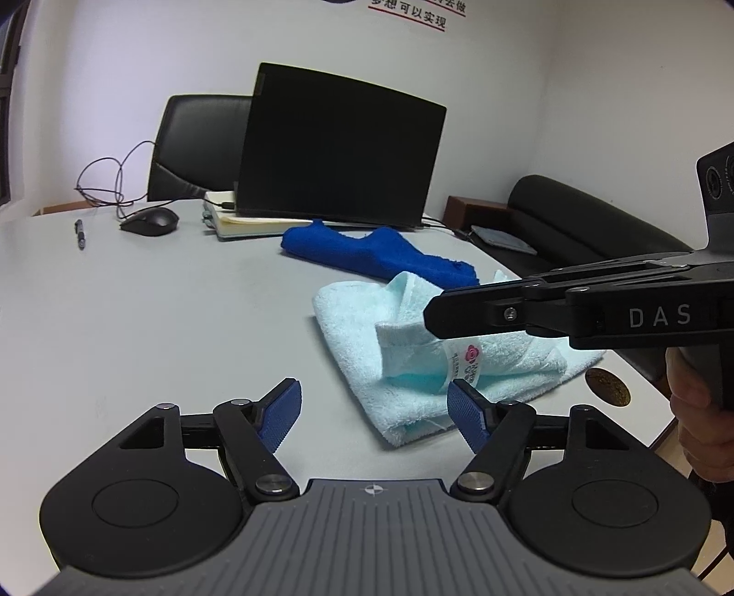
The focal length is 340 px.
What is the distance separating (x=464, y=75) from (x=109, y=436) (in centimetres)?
232.1

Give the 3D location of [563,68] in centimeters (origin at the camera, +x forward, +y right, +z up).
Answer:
(183.6, 138.8, 173.5)

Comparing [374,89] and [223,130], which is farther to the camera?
[223,130]

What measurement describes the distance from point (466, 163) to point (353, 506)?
7.732 feet

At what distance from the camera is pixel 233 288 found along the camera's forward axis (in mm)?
332

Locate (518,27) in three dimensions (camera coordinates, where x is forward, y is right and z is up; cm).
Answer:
(167.4, 99.0, 191.3)

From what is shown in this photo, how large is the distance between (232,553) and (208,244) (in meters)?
0.445

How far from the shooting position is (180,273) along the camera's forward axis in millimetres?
341

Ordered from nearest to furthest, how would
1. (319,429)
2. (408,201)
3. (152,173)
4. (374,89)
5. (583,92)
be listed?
(319,429) < (374,89) < (408,201) < (152,173) < (583,92)

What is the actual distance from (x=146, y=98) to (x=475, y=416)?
6.048 ft

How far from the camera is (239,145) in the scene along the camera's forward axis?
0.839 metres

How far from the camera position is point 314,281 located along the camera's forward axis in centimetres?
37.6

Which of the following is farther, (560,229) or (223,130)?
(560,229)

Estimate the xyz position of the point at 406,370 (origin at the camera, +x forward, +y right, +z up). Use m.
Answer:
(0.208, 0.018, -0.041)

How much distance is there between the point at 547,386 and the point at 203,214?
524 millimetres

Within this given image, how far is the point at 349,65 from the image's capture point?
59.28 inches

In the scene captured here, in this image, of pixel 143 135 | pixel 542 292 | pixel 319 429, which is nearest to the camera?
pixel 542 292

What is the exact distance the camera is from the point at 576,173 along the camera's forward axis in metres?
1.983

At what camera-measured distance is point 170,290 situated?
309 millimetres

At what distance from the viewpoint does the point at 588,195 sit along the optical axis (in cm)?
185.3

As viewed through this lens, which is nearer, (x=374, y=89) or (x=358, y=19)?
(x=374, y=89)

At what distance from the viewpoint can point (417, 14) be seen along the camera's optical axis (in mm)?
1452

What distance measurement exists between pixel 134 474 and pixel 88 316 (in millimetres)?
293
